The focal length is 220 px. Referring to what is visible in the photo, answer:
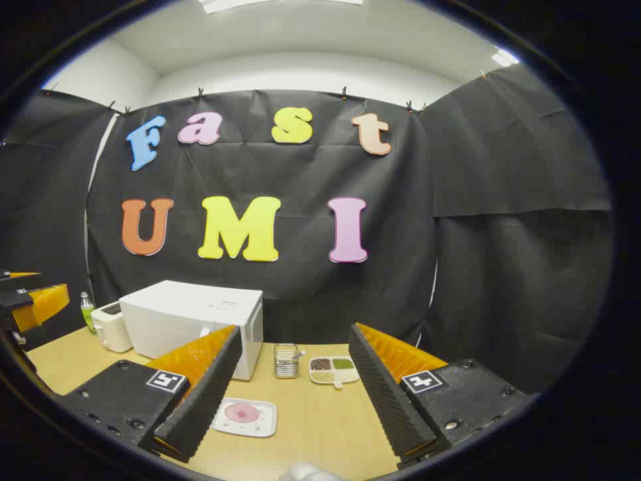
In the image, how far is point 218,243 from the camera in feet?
2.819

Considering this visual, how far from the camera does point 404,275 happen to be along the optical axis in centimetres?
95.2

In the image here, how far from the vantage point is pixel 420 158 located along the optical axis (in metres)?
0.978

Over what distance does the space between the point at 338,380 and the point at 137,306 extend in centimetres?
64.4

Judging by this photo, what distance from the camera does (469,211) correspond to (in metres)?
0.756

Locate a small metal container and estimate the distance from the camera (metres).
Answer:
(286, 361), 0.561 metres

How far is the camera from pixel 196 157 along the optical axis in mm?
812

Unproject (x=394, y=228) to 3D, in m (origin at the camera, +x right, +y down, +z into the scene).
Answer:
(0.350, -0.063, 0.954)

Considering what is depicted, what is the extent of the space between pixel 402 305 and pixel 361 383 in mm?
545

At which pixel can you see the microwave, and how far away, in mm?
(180, 318), 427 mm

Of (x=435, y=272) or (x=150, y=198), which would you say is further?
(x=435, y=272)

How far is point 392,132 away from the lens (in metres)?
0.979

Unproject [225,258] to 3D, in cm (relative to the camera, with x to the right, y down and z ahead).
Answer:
(-41.8, 8.8, 86.9)

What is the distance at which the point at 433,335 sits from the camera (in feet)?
2.838

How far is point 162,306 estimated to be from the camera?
0.448m

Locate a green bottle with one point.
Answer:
(88, 310)

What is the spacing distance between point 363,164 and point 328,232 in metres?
0.414

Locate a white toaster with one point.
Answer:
(112, 325)

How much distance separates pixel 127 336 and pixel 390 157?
1423mm

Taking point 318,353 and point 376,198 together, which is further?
point 376,198
